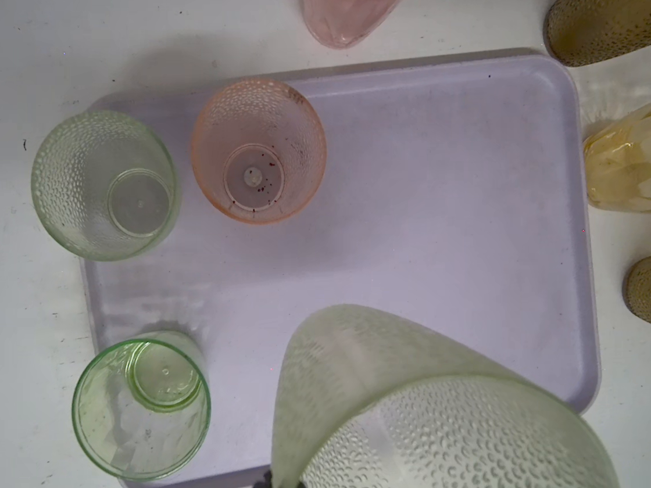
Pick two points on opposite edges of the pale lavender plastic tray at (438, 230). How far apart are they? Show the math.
Real size ≈ 38.3 cm
Edge pixels: (90, 306), (588, 240)
Apparent size = √((588 - 90)² + (306 - 240)²) = 502 px
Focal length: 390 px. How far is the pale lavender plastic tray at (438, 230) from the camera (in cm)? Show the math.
Distance from the camera = focal length × real size / apparent size = 390 × 38.3 / 502 = 29.8 cm
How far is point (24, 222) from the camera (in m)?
0.278
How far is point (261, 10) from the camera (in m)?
0.287
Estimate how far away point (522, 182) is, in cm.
31.0
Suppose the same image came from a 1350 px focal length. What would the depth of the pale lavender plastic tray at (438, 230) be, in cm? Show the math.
Distance from the camera = focal length × real size / apparent size = 1350 × 38.3 / 502 = 103.0 cm
